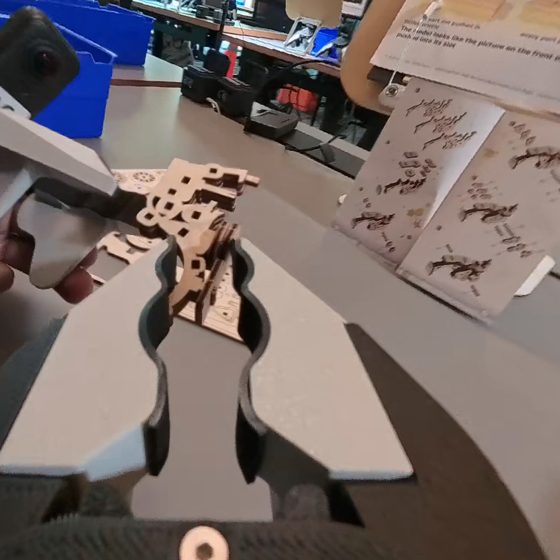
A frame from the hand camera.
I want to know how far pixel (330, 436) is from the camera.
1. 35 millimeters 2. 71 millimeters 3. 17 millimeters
2
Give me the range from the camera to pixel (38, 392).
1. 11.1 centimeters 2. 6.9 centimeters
2
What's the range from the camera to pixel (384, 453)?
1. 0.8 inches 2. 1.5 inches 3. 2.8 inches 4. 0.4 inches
3
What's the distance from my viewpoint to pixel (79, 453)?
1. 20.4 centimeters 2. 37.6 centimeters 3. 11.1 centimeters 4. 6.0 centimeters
4
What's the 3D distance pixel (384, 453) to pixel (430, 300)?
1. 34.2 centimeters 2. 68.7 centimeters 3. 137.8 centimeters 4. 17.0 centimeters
1
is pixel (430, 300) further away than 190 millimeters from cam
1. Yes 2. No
1
